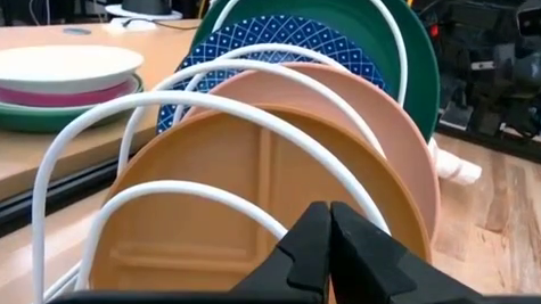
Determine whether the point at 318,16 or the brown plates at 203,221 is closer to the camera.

brown plates at 203,221

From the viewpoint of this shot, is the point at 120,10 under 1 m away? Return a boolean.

false

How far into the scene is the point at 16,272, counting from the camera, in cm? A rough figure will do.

29

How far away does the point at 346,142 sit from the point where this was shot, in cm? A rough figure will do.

15

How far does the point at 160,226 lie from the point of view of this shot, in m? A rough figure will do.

0.16

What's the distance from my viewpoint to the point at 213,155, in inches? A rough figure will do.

6

